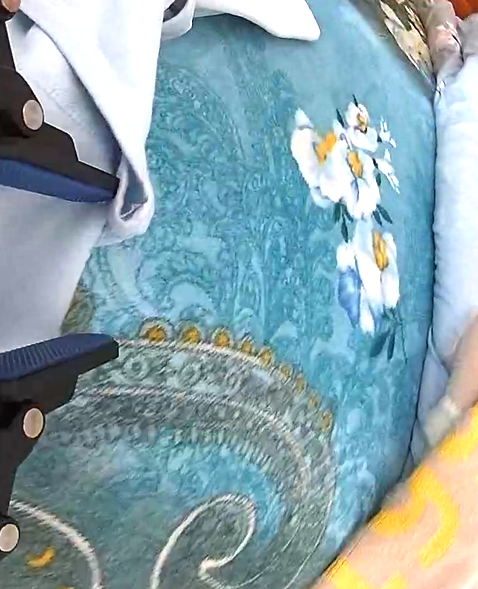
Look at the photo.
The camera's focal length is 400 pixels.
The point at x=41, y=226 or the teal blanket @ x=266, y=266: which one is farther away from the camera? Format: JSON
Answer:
{"result": "teal blanket @ x=266, y=266"}
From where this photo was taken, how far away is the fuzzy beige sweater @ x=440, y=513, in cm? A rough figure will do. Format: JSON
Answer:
{"result_cm": 21}
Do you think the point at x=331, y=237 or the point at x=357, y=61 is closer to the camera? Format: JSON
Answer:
{"result": "point at x=331, y=237"}
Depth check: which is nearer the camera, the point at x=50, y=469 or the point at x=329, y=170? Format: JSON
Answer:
{"result": "point at x=50, y=469"}
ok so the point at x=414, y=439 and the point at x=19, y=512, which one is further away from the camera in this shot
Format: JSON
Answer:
{"result": "point at x=414, y=439"}
